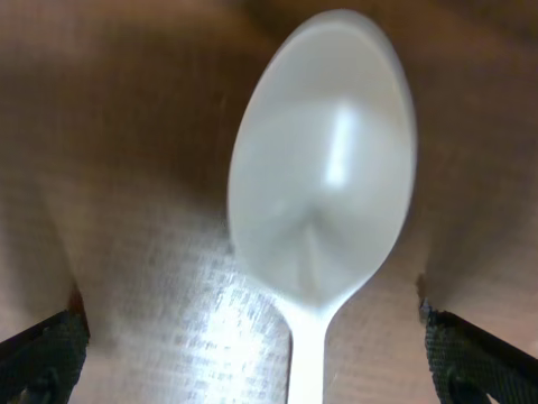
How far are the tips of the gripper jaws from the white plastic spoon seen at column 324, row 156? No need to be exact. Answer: Close to 5 centimeters.
